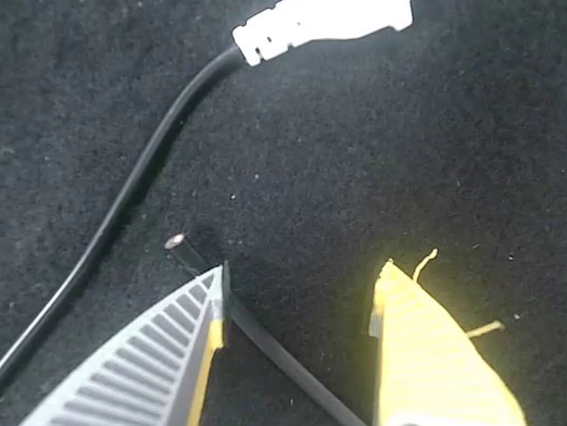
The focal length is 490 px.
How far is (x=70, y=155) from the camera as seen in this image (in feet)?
0.368

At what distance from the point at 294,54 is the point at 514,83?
5.7 cm

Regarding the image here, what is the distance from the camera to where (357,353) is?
131 millimetres

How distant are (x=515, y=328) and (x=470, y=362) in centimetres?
5.5

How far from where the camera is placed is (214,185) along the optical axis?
119 millimetres

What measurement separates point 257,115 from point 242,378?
0.067 m

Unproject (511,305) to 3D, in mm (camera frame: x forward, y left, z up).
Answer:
(136, -62, -25)

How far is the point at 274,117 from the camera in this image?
119mm

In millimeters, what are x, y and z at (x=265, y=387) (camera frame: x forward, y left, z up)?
(128, 5, -45)

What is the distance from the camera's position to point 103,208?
11.5 centimetres

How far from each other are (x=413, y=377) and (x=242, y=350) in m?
0.052

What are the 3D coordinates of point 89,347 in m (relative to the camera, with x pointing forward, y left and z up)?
(0.119, 0.047, -0.032)

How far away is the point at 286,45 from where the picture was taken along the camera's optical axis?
11.2 cm

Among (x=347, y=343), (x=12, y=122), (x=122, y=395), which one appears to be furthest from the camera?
(x=347, y=343)

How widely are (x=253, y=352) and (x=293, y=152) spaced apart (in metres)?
0.052

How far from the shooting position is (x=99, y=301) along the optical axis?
0.118 m

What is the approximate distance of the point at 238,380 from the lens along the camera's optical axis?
0.127 metres

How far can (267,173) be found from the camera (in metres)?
0.121

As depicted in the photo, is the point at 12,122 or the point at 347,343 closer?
the point at 12,122

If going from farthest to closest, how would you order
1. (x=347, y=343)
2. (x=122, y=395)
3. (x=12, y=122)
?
(x=347, y=343) → (x=12, y=122) → (x=122, y=395)

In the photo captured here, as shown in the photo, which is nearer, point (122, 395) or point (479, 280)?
point (122, 395)

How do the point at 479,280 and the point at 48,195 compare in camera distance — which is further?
the point at 479,280

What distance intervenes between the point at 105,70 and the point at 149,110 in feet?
0.041
